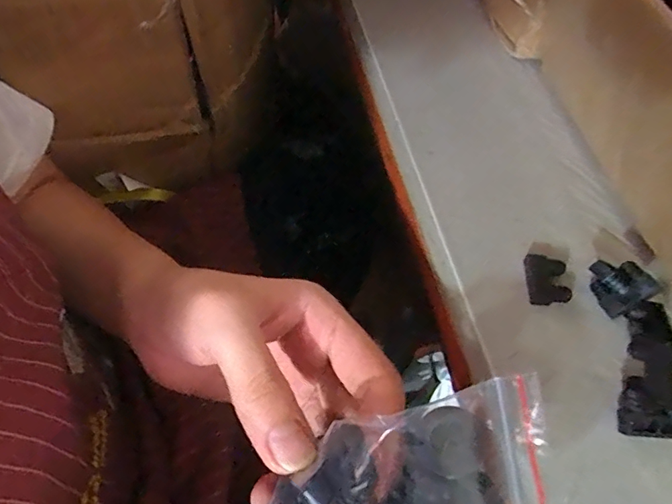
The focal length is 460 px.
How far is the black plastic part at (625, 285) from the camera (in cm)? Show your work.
Edge pixels: (599, 306), (651, 275)
Physical size ≈ 2.9 cm
Size in pixels = √((651 − 599)² + (306 − 275)²) = 61 px
Depth = focal length × physical size ÷ size in pixels = 460 × 2.9 ÷ 61 = 21.9 cm
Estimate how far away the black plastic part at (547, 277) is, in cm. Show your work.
Edge pixels: (544, 255), (544, 306)
Physical size ≈ 2.6 cm
Size in pixels = 306 − 255 = 51 px
Depth = focal length × physical size ÷ size in pixels = 460 × 2.6 ÷ 51 = 23.5 cm
